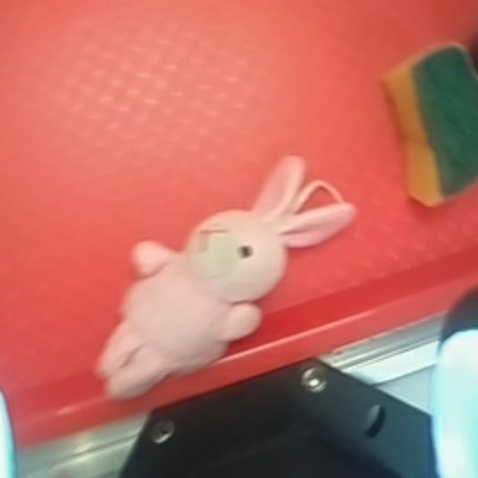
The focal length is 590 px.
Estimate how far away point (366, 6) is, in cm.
25.7
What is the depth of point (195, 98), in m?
0.25
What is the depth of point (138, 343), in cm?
20.8
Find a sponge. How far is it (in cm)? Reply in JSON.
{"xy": [457, 132], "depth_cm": 22.1}
